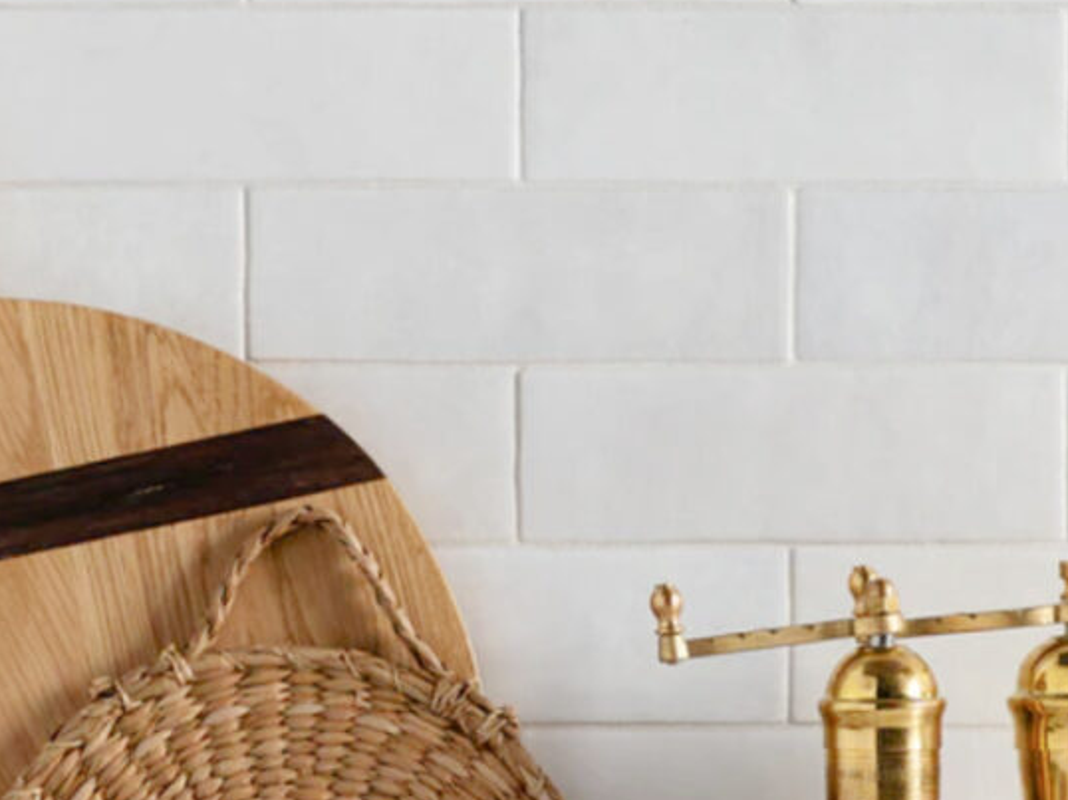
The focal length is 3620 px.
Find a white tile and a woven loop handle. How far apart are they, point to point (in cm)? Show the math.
White tile: pixel (791, 457), depth ≈ 137.2 cm
Woven loop handle: pixel (356, 558), depth ≈ 134.4 cm
Difference in the image plane ≈ 16.9 cm
Depth difference = 137.2 - 134.4 = 2.8 cm
Distance = √(difference in the image plane² + depth difference²) = √(16.9² + 2.8²) = 17.1 cm
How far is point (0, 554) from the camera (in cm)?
135.8
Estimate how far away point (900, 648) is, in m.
1.29
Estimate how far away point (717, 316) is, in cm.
137.4
